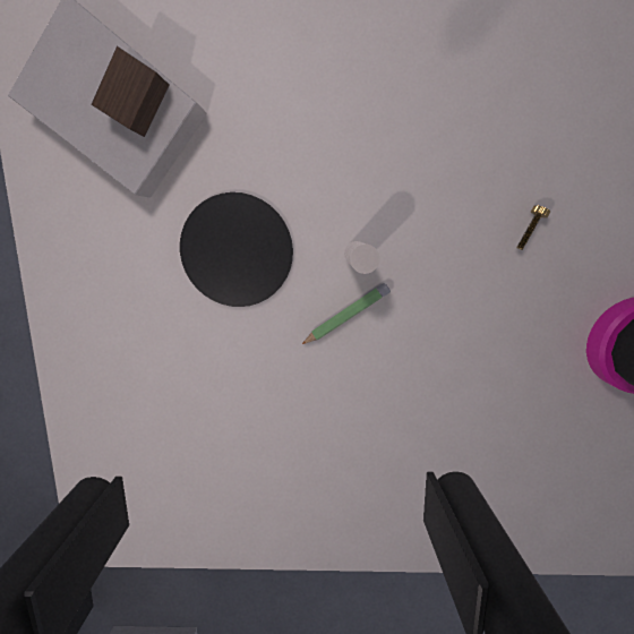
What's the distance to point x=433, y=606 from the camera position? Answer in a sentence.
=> The range from the camera to point x=433, y=606 is 157.4cm.
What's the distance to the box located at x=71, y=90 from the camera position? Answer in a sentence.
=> The range from the camera to the box located at x=71, y=90 is 28.2cm.
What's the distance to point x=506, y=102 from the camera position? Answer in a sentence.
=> The range from the camera to point x=506, y=102 is 30.8cm.
